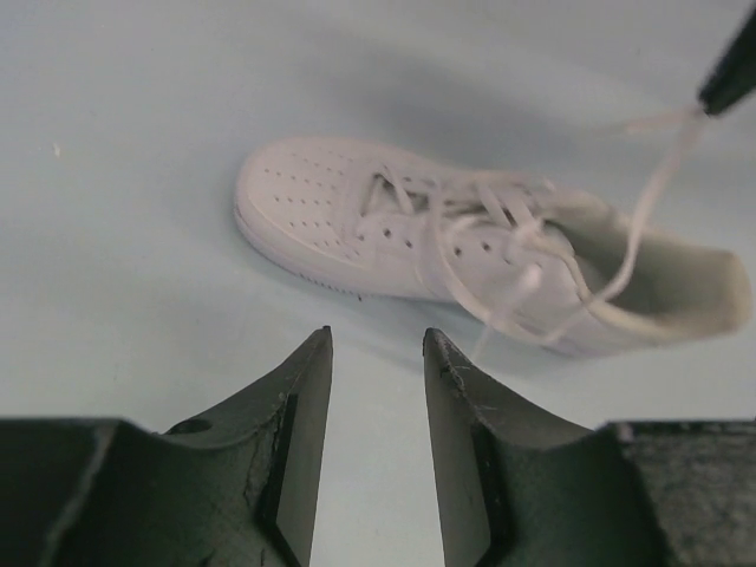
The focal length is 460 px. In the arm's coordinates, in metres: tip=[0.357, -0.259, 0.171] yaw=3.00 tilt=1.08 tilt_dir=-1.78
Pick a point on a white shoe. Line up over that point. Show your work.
White shoe: at (360, 217)
Going straight down, the gripper lands at: (348, 360)
Error right in the image ≈ 0.002 m
Error up in the image ≈ 0.071 m
Image right, in the arm's axes = (cos(yaw), sin(yaw)) = (cos(3.00), sin(3.00)) = (-0.990, 0.141)
Image up, in the arm's axes = (-sin(yaw), cos(yaw)) = (-0.141, -0.990)
Move = error right × image right + error up × image up = 0.002 × (-0.990, 0.141) + 0.071 × (-0.141, -0.990) = (-0.012, -0.070) m
New position = tip + move = (0.357, -0.259) + (-0.012, -0.070) = (0.345, -0.329) m
Length of the move = √((-0.012)² + (-0.070)²) = 0.071 m
Lined up already (within 0.02 m)? 0.071 ≥ 0.02, so no
